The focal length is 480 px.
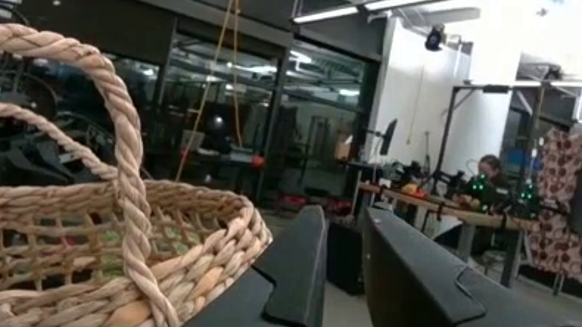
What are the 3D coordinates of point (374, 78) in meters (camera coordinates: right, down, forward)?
(1.036, -1.047, 5.856)

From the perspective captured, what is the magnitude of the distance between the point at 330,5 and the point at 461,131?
7.085 feet

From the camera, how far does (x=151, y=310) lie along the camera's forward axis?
23.7 cm

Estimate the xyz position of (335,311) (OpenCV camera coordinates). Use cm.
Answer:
(34.4, 114.7, 372.6)

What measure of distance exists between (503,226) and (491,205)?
0.238 metres

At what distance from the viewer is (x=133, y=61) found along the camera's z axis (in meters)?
5.032

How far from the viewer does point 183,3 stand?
520.1 centimetres

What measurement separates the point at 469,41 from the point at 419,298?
6069 mm

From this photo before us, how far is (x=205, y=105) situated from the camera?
5.308 meters

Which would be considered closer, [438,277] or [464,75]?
[438,277]

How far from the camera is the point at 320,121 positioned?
18.608 feet

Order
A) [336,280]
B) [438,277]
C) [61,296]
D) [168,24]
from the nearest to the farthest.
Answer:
[438,277], [61,296], [336,280], [168,24]

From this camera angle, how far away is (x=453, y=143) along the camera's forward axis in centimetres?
543.9

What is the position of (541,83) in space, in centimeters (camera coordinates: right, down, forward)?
(287.8, -92.4, 536.5)

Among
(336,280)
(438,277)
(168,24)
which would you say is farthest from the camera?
(168,24)

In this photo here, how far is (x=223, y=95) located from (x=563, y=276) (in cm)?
403.0

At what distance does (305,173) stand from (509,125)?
2.398m

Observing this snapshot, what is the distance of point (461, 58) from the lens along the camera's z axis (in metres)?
5.685

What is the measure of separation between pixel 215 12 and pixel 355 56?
1753 mm

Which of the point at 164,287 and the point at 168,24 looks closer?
the point at 164,287

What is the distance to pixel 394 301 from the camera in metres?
0.081

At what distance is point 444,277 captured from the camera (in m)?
0.070
